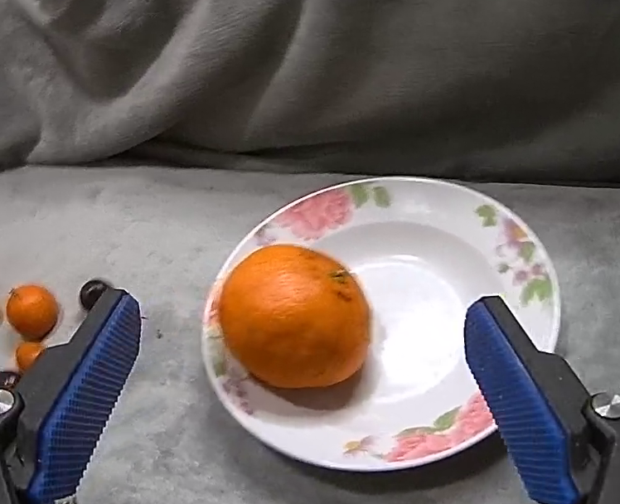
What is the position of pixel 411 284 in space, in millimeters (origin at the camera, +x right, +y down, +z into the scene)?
(56, 19, 281)

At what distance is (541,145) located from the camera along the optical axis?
309 mm

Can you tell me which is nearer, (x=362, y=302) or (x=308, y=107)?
(x=362, y=302)

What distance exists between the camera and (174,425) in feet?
0.824

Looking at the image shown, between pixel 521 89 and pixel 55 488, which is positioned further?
pixel 521 89

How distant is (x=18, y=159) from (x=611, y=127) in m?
0.517

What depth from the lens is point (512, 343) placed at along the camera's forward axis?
0.096m

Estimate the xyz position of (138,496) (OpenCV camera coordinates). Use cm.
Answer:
(-8.2, 12.4, 22.2)

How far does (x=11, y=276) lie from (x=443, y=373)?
31.6cm

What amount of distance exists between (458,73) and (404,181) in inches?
2.88

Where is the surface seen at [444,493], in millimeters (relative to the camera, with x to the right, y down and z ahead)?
(59, 109, 203)

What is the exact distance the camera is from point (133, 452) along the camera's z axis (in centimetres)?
24.2

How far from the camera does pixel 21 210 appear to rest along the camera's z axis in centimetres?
40.5

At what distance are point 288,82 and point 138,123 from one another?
0.134 meters

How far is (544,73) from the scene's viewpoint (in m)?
0.268

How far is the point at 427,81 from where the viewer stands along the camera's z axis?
29.2cm

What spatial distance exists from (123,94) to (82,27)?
0.067 metres

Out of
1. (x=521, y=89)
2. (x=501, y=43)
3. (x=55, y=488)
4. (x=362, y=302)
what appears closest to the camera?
(x=55, y=488)

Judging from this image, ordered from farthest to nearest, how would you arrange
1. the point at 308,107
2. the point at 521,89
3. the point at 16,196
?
1. the point at 16,196
2. the point at 308,107
3. the point at 521,89

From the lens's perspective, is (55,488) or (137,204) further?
(137,204)

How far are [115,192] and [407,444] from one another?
306mm

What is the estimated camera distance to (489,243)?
0.269m

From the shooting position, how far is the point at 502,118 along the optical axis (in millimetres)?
303
